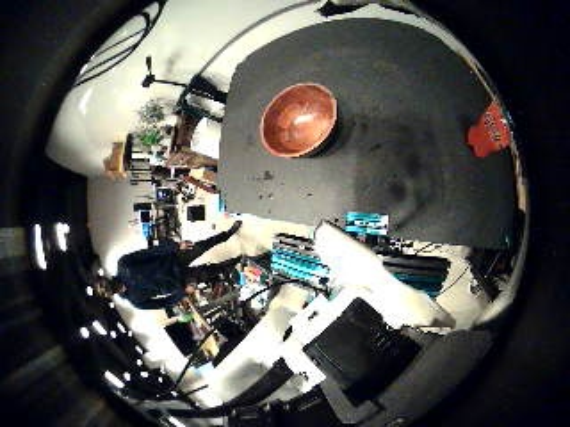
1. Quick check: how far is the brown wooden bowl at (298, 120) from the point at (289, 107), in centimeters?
roughly 4.1 cm
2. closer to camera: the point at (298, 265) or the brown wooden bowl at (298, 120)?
It's the brown wooden bowl at (298, 120).
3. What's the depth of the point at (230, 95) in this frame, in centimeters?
I'd say 54.4 cm.
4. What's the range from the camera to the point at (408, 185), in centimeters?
Depth: 21.9 cm.
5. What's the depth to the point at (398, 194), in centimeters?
Somewhere near 23.4 cm.
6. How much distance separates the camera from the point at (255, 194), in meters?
The camera is 0.456 m from the point at (255, 194).
